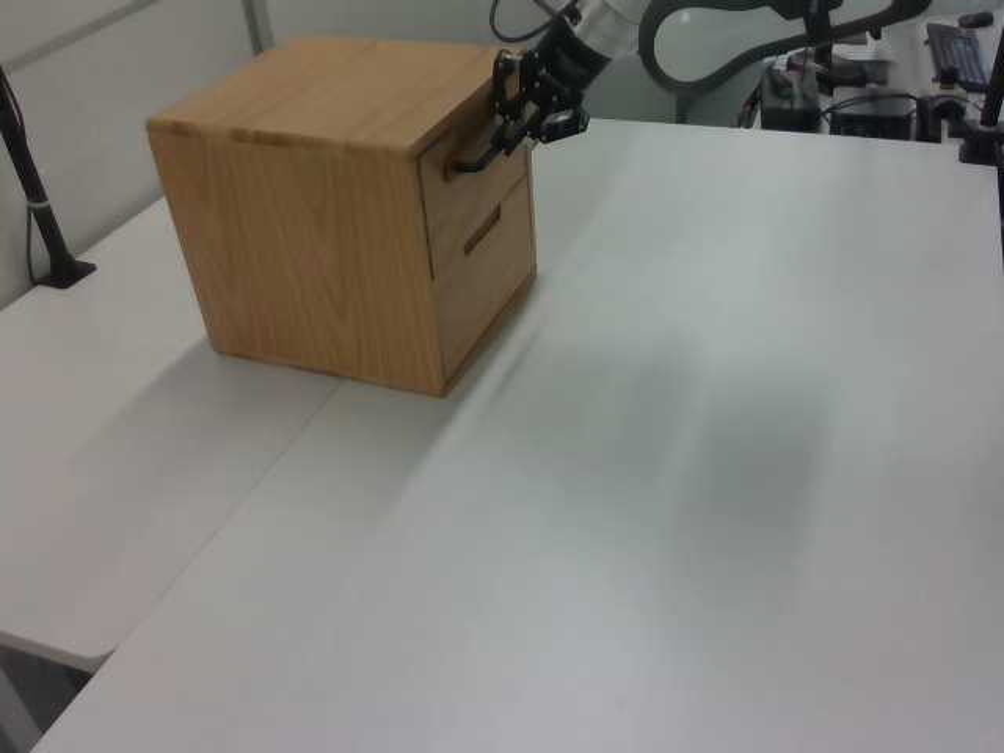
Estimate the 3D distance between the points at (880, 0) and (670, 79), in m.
0.189
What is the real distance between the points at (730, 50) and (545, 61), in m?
0.236
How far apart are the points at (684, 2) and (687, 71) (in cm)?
6.0
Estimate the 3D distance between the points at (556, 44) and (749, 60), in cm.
23.3
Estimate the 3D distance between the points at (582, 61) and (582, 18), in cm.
4.9
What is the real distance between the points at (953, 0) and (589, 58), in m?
0.353
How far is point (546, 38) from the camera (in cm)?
103.7
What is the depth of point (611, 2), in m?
0.966
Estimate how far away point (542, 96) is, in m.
1.087
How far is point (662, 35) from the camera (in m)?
0.880
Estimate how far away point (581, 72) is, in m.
1.034
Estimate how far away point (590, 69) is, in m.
1.033
